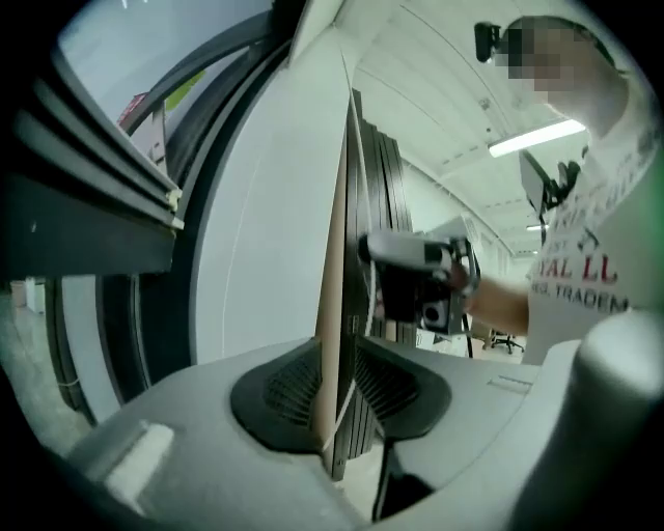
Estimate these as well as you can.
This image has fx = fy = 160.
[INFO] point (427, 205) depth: 209.9 centimeters
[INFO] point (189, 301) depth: 22.9 centimeters
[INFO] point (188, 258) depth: 21.6 centimeters
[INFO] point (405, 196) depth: 65.8 centimeters
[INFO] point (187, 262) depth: 21.5 centimeters
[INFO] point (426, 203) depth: 209.6 centimeters
